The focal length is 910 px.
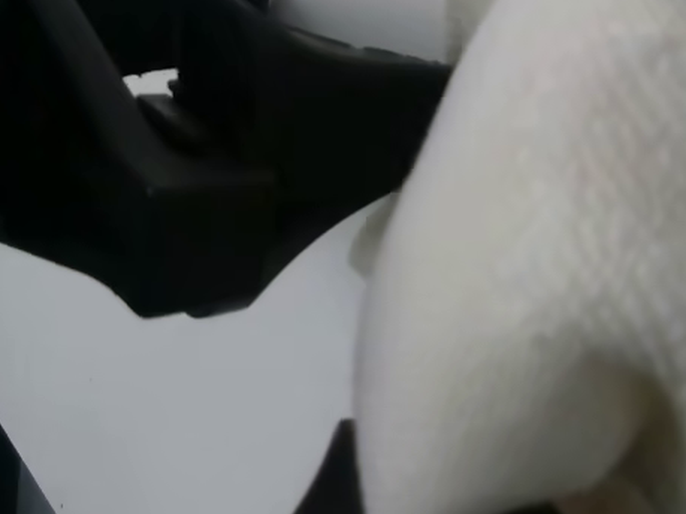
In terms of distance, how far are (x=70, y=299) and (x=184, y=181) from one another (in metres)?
0.258

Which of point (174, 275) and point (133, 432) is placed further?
point (133, 432)

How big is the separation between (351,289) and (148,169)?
0.118 metres

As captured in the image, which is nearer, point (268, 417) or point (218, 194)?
point (218, 194)

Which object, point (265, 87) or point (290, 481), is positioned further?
point (290, 481)

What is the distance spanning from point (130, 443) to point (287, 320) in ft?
0.383

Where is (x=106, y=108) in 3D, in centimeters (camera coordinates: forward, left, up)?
(12.8, 3.2, 2.1)

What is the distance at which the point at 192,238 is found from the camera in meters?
0.123

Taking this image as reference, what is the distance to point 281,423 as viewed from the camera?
26.8cm

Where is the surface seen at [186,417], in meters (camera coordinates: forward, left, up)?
(0.309, 0.052, -0.053)

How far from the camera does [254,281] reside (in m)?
0.132

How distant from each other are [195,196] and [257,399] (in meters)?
0.162

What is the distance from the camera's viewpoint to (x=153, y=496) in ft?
1.105

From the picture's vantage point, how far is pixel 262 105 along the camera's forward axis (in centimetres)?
13.9

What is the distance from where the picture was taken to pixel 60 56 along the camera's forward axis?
0.133 meters

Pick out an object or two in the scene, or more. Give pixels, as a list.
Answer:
- cream towel (615, 233)

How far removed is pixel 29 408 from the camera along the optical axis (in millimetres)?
413

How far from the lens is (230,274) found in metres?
0.129
